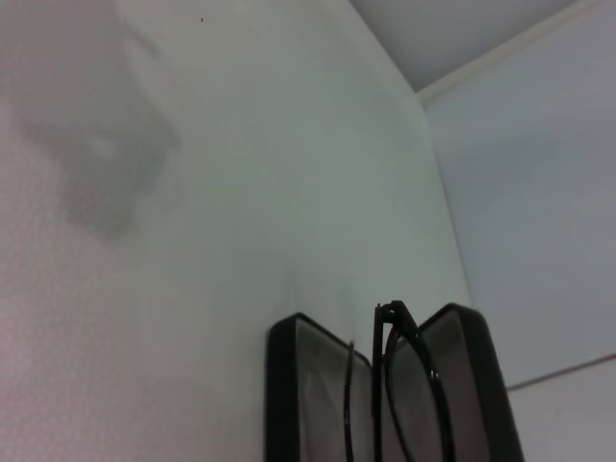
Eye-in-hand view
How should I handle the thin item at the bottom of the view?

Gently, without bending it

How far is the point at (290,385) from pixel (423,95), in centimeters? Digits only.

50.9

Where along the depth axis is the point at (290,385), counting from the camera, in centimeters? Digits only.

22.2

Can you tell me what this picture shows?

It shows a blurry close-up of a smooth, pale surface with a soft shadow on the left, and two dark-edged grey gripper jaws at the bottom with thin, curved black pieces between them.

Which of these is closer to the viewer: pixel (18,201) or pixel (164,102)?

pixel (18,201)

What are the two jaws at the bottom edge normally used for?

Gripping and holding objects

